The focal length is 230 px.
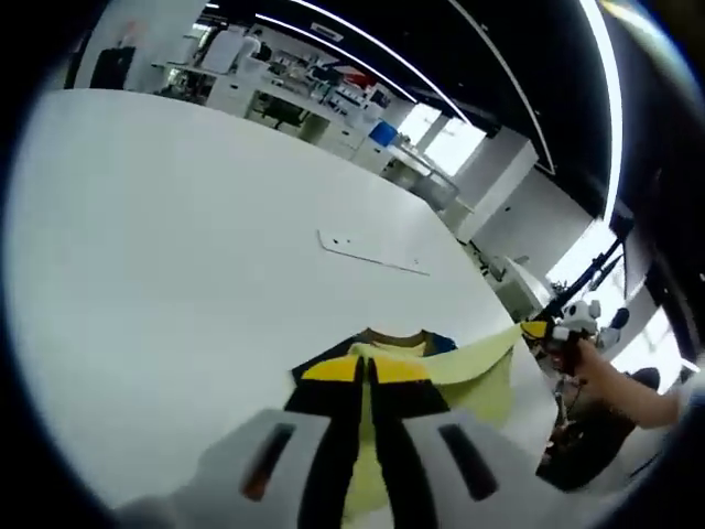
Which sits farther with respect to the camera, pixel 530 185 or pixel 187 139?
pixel 530 185

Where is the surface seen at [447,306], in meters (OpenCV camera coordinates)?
(0.192, 0.110, 0.494)

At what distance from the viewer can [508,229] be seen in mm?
4402

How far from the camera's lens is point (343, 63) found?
16.247 ft

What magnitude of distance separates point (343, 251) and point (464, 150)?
5979 millimetres

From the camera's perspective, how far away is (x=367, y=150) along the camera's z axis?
226.2 cm

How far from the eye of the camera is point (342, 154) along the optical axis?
2.217m

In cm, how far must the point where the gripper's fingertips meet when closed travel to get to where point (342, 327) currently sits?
17.1

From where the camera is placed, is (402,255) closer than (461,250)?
Yes

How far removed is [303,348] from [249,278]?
10.7 centimetres

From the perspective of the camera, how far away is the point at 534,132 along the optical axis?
2909 millimetres

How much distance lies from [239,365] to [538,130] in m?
4.487

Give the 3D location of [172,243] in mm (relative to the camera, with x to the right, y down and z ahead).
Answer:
(-234, -19, 214)

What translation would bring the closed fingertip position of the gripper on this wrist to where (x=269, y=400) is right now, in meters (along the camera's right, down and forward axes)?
(-0.083, 0.080, 0.047)

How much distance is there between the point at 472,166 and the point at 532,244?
206.6 cm

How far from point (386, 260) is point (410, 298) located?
0.315ft

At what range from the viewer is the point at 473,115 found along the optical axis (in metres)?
4.597

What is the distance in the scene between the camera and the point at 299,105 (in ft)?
5.679

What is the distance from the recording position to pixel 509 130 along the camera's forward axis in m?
3.436

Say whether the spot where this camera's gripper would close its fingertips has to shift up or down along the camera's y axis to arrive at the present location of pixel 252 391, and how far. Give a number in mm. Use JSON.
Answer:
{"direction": "down", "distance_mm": 70}

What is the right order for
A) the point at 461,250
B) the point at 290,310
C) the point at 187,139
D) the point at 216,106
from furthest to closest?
the point at 216,106
the point at 461,250
the point at 187,139
the point at 290,310

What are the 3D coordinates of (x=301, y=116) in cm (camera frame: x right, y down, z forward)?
(-82.6, -190.4, 262.1)

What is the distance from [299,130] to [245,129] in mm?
2567

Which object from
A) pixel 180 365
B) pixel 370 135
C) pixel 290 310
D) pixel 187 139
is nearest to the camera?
pixel 180 365

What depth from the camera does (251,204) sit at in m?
0.360

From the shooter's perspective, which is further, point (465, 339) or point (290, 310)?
point (465, 339)

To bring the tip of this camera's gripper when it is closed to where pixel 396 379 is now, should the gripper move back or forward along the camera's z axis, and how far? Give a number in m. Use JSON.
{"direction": "back", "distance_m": 0.042}
